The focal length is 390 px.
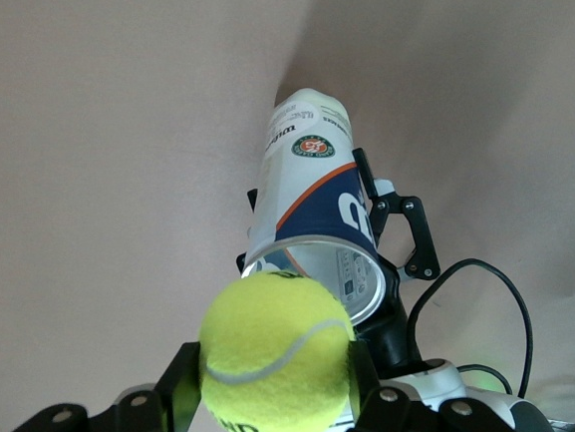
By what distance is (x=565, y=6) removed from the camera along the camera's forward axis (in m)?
0.30

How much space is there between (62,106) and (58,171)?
74 millimetres

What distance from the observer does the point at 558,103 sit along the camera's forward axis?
35.1 cm

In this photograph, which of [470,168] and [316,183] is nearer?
[316,183]

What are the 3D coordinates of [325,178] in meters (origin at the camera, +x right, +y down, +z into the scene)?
(0.022, -0.022, 0.227)

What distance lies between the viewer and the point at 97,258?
1.557 feet

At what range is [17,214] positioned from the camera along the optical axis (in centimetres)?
43.4

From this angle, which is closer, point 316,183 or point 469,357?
point 316,183

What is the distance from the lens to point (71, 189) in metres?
0.41

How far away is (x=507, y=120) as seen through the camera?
363mm

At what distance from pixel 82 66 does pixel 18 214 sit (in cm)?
20.1

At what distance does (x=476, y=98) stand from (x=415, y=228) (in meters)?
0.16

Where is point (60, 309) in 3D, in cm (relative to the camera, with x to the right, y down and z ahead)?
(-31.0, 12.8, 53.2)

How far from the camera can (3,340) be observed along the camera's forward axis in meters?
0.58

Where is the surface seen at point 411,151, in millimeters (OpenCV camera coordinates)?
(125, -65, 386)

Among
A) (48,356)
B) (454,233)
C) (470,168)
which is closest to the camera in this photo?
(470,168)

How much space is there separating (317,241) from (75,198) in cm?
33.7

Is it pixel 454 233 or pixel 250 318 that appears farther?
pixel 454 233

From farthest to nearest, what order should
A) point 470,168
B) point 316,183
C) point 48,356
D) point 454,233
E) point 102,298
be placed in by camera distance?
point 48,356 > point 102,298 > point 454,233 > point 470,168 > point 316,183

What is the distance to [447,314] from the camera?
1.791ft

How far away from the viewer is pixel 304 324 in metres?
0.14

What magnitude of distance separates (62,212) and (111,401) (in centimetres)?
43.0

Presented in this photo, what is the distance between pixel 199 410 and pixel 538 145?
25.55 inches
